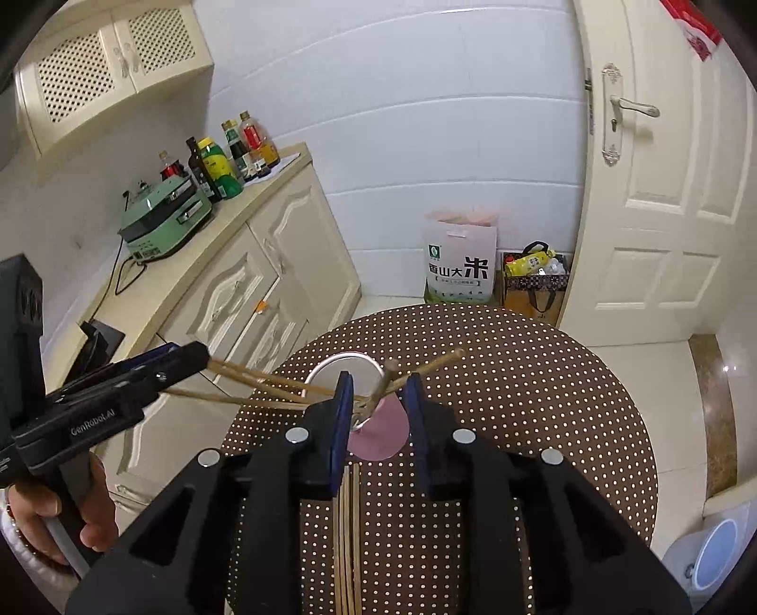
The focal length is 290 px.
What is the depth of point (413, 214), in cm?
103.1
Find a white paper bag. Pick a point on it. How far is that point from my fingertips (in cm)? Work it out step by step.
Where the fingertips would meet: pixel (380, 388), depth ≈ 12.9 cm
White paper bag: pixel (461, 252), depth ≈ 90.4 cm
Forward = object depth - fingertip depth = 90.4 - 12.9 = 77.5 cm
Right of the fingertips ≈ 26.7 cm
Down from the fingertips ≈ -21.5 cm
Distance = √(forward² + right² + down²) = √(77.5² + 26.7² + (-21.5)²) = 84.7 cm
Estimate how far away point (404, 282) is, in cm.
132.2
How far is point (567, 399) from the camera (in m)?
0.269
